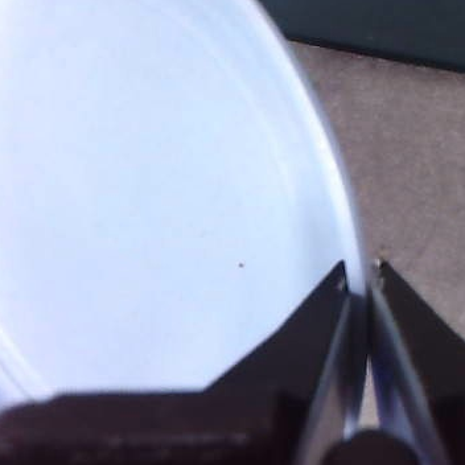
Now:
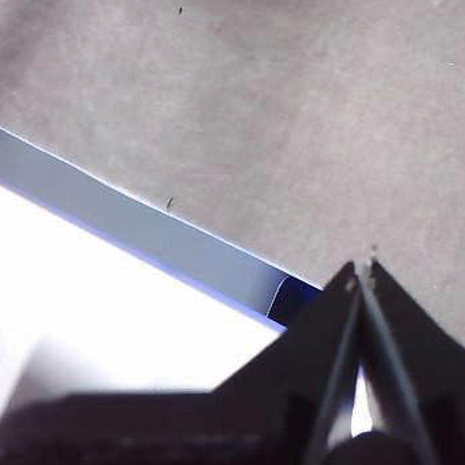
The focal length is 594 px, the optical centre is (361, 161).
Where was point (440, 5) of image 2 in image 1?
hidden
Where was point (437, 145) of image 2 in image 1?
hidden
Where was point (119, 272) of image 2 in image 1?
out of view
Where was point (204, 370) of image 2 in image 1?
out of view
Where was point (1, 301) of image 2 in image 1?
out of view
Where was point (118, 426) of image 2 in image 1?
on the gripper
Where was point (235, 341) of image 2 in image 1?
out of view
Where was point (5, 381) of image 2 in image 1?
out of view
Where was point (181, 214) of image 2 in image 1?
out of view
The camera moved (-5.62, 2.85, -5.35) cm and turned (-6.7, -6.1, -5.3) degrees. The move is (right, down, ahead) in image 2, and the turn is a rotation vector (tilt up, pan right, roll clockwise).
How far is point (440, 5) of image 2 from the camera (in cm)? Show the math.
In image 1: hidden, so can't triangulate
Depth by eye ≈ 41.1 cm
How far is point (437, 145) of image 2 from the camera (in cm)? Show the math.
In image 1: hidden, so can't triangulate
Depth by eye ≈ 39.4 cm
